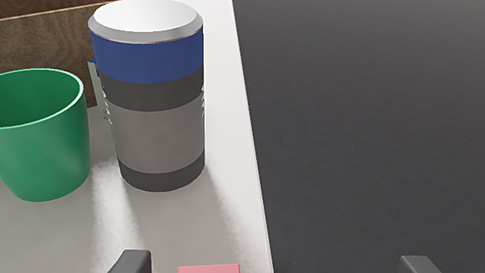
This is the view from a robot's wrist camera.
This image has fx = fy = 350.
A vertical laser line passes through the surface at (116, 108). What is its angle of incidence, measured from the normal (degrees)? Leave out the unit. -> 90
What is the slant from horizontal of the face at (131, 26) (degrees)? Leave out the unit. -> 0
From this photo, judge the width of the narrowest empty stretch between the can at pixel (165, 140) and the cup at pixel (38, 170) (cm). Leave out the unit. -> 1.4
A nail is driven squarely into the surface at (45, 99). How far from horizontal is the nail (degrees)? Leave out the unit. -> 7
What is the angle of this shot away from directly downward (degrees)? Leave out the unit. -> 52
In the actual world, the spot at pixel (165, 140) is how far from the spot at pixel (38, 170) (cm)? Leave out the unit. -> 8.2
